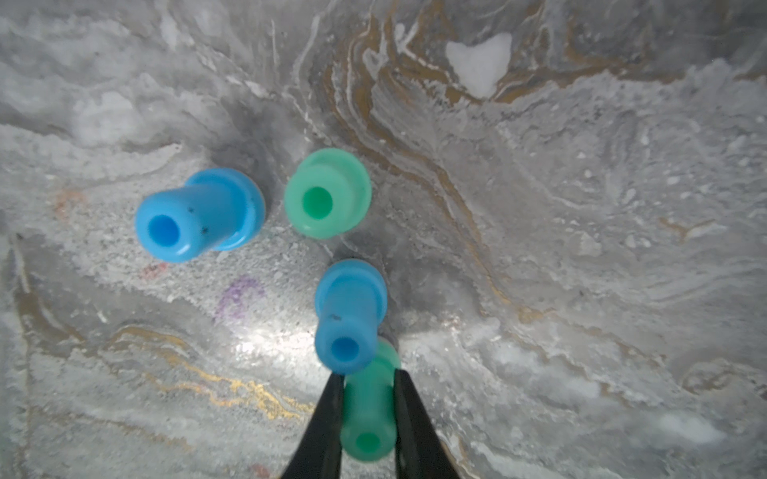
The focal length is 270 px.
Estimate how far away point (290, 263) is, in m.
0.106
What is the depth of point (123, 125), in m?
0.094
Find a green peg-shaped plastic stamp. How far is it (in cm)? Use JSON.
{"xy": [368, 430], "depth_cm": 7.6}
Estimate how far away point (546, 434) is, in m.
0.125
